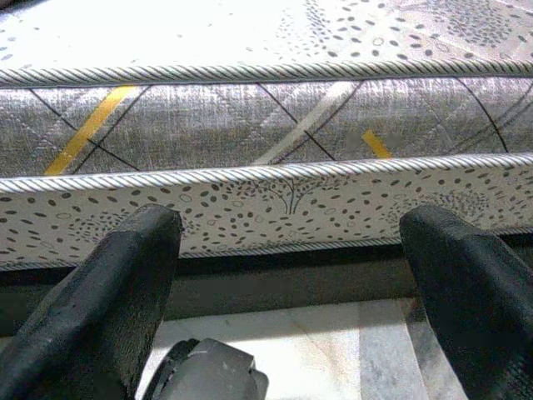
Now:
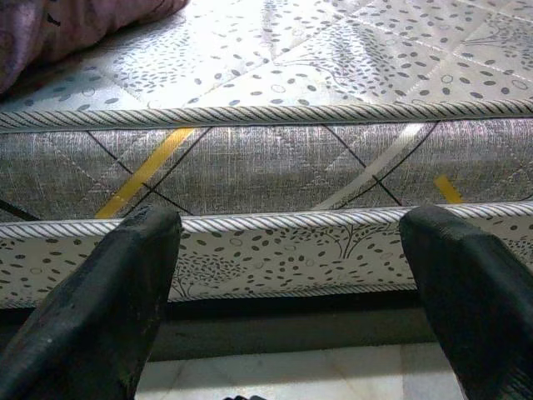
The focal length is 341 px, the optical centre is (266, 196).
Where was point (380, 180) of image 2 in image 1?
[312, 135]
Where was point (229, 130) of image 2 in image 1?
[168, 88]
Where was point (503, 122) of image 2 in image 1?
[422, 80]
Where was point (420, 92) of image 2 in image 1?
[351, 54]
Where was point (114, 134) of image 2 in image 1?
[56, 92]
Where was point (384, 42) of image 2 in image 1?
[324, 7]
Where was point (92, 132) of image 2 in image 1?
[35, 90]
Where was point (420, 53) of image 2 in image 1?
[357, 18]
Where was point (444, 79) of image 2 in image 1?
[375, 42]
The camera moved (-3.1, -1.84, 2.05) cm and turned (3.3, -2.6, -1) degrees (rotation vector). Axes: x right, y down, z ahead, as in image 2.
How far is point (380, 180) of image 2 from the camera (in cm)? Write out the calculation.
Same point in image 1: (312, 135)
Lens distortion: small
Corrected for the turn = (312, 135) rotated by (-3.3, 2.6, 1) degrees = (328, 156)
Shift in x = 328 − 380 = -52 px
Pixels from centre = 328 − 266 = 62 px
Depth = (focal length × move right − pixels from centre × move ahead) / shift = (341 × (-3.1) − 62 × 2.05) / (-52) = (-1057.1 − 127.1) / (-52) = -1184.2 / (-52) = 22.8 cm
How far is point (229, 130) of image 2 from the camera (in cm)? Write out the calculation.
Same point in image 1: (168, 88)
Lens distortion: small
Corrected for the turn = (168, 88) rotated by (-3.3, 2.6, 1) degrees = (188, 109)
Shift in x = 188 − 229 = -41 px
Pixels from centre = 188 − 266 = -78 px
Depth = (focal length × move right − pixels from centre × move ahead) / shift = (341 × (-3.1) − (-78) × 2.05) / (-41) = (-1057.1 − (-159.9)) / (-41) = -897.2 / (-41) = 21.9 cm
